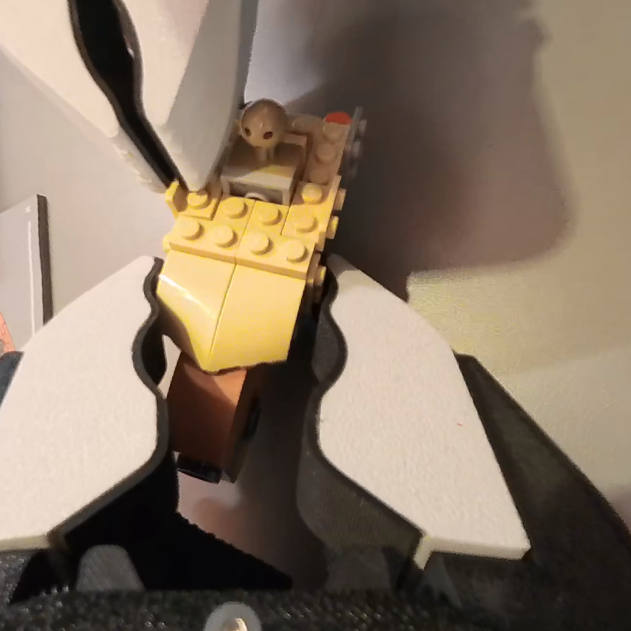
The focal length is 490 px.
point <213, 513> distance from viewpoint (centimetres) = 14.7
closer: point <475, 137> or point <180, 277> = point <180, 277>
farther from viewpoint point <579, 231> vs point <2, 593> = point <579, 231>
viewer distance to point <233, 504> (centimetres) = 14.6
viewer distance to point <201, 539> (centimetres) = 14.3
